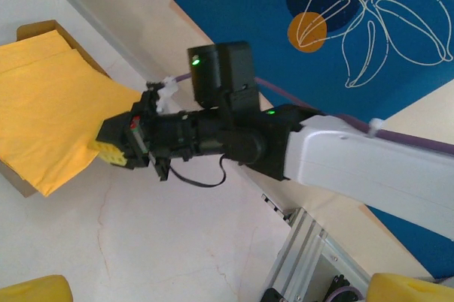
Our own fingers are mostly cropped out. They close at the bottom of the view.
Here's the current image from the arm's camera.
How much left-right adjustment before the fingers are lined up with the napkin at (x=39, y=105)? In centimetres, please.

25.5 cm left

